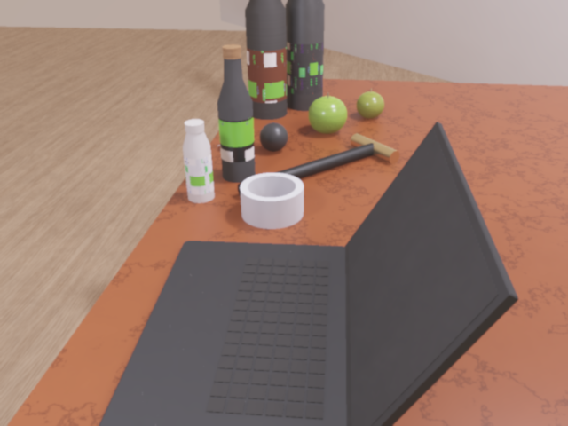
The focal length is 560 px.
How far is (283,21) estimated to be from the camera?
1.196 metres

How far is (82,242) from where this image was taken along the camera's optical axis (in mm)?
2100

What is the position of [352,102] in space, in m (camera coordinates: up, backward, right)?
(0.272, -1.380, 0.169)

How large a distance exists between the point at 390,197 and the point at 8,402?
1.214 meters

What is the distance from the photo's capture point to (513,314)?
67.1 cm

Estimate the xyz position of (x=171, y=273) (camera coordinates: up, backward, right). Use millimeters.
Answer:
(-80, -733, -147)

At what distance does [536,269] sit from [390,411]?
15.61 inches

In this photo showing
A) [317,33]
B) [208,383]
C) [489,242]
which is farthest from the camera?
[317,33]

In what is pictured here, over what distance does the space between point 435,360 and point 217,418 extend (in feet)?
0.713

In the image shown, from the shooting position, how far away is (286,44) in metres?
1.286

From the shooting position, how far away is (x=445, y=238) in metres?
0.516

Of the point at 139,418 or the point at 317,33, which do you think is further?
the point at 317,33

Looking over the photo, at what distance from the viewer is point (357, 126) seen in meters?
1.234

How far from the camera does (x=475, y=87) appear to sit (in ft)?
4.844

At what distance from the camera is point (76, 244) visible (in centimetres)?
209.0

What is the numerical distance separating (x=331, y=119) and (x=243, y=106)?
27.5 cm

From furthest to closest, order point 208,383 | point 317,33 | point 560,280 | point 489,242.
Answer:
point 317,33 → point 560,280 → point 208,383 → point 489,242

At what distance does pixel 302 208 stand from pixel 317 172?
0.153 meters

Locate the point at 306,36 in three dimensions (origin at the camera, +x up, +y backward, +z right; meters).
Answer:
(0.391, -1.244, 0.050)

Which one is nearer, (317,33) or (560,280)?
(560,280)

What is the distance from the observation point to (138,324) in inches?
26.16

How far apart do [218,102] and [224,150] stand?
8.4 cm

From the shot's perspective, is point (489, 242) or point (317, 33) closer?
point (489, 242)
